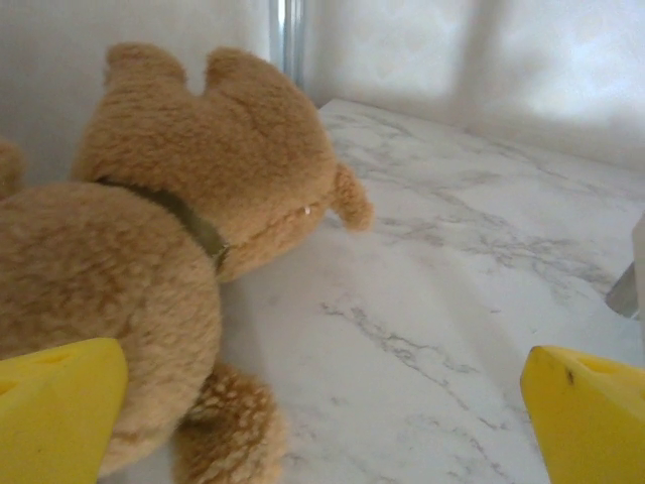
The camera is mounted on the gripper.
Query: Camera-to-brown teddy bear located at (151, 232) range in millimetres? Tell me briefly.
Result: Depth: 158 mm.
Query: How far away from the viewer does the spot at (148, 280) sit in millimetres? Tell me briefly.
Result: Depth: 147 mm.
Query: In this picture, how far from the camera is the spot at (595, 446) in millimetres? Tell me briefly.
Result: That's 70 mm.
